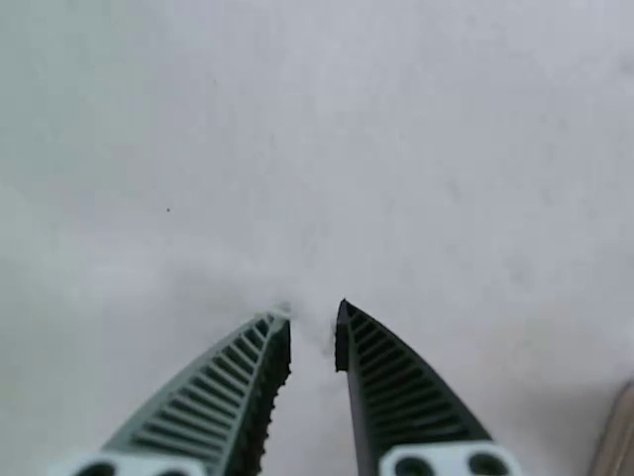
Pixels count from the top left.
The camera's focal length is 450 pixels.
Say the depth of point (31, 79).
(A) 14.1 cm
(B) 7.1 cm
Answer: A
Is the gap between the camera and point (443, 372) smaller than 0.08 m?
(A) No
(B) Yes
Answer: A
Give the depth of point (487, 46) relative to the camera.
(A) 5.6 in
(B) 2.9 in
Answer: A
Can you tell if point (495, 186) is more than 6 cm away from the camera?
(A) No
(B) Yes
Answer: B
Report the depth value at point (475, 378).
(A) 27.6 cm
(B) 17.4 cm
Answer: B
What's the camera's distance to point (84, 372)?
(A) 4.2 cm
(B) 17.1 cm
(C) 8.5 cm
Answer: B
